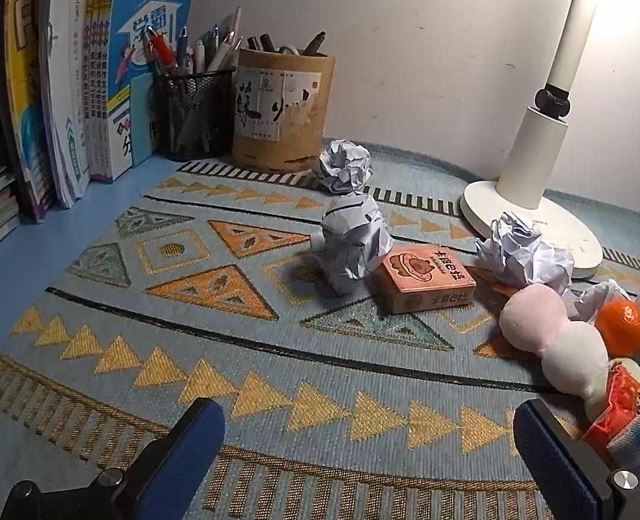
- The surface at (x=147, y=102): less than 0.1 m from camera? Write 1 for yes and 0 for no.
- 0
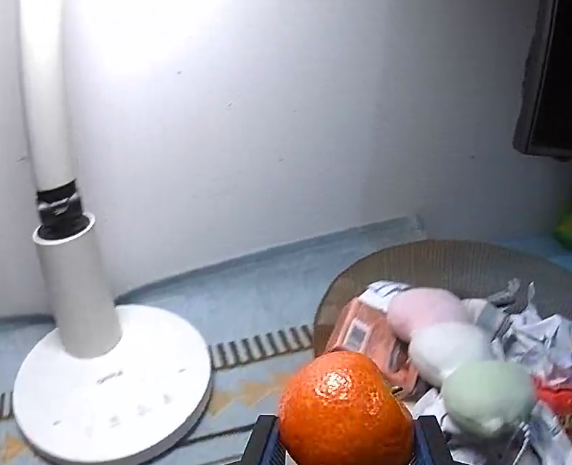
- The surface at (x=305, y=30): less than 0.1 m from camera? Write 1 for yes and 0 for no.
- 0
